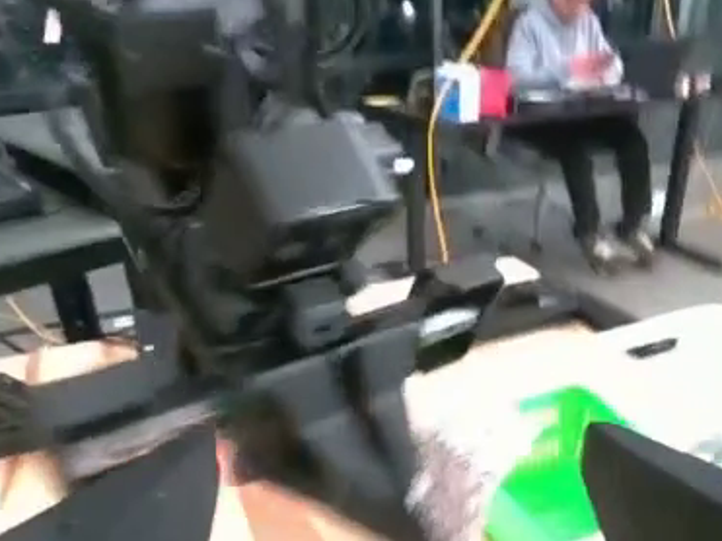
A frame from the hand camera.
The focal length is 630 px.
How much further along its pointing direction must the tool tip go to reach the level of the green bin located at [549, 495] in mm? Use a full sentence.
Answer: Counting only the direction the gripper points, the green bin is ahead of the jaw tips by 265 mm.
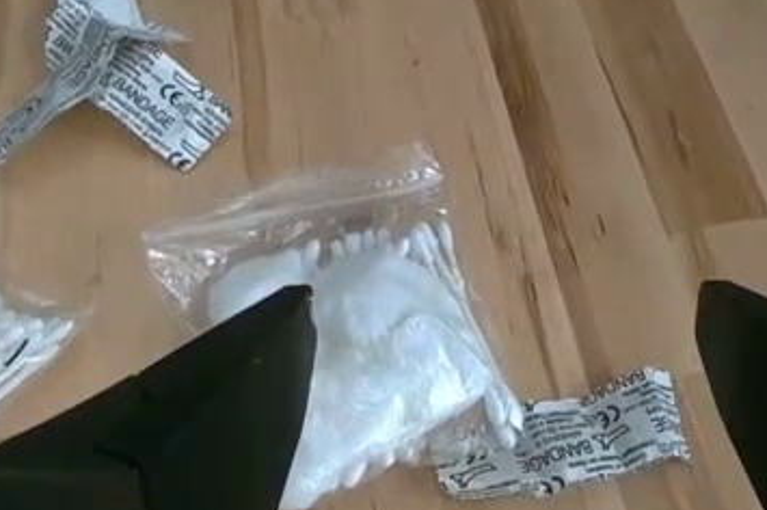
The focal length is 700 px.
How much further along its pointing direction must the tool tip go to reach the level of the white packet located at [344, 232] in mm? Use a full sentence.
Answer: Counting only the direction the gripper points, the white packet located at [344, 232] is ahead of the jaw tips by 120 mm.
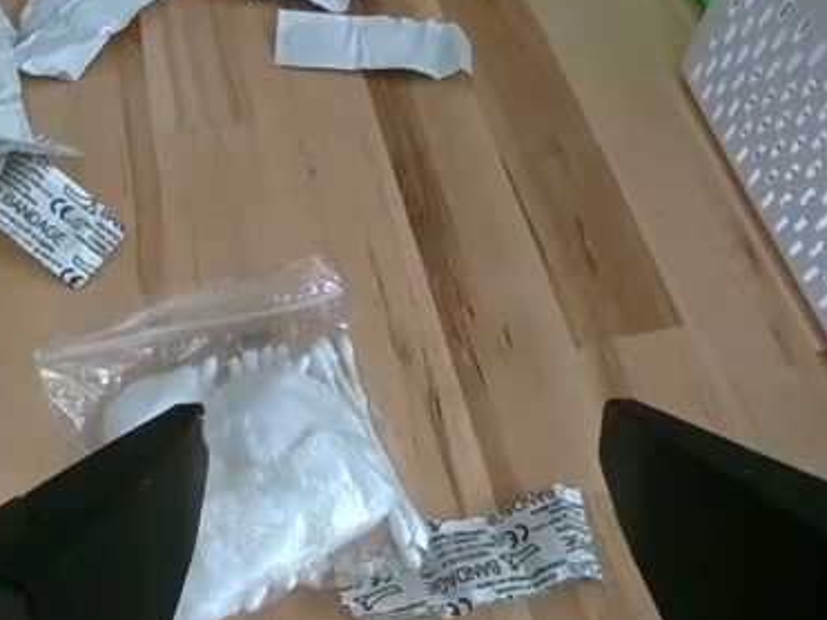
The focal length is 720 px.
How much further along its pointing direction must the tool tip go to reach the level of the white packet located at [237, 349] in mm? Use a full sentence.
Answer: Counting only the direction the gripper points, the white packet located at [237, 349] is ahead of the jaw tips by 121 mm.
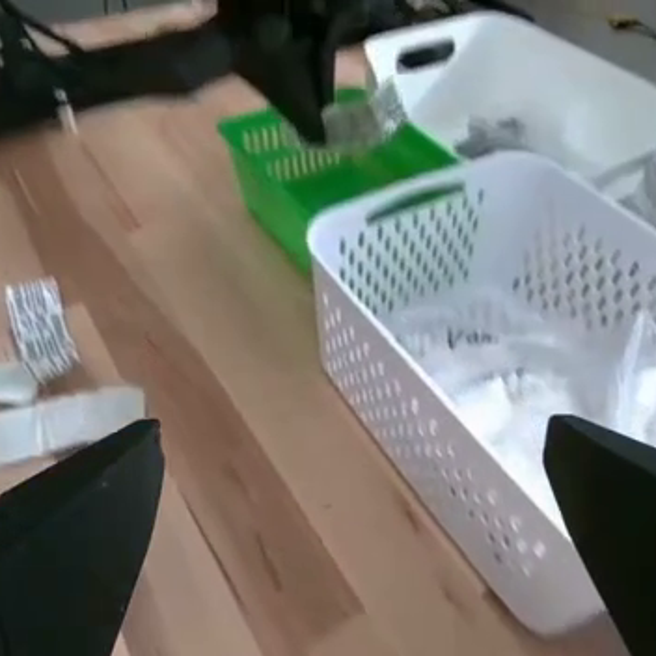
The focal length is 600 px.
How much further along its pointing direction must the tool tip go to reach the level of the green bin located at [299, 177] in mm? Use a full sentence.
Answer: Counting only the direction the gripper points, the green bin located at [299, 177] is ahead of the jaw tips by 359 mm.
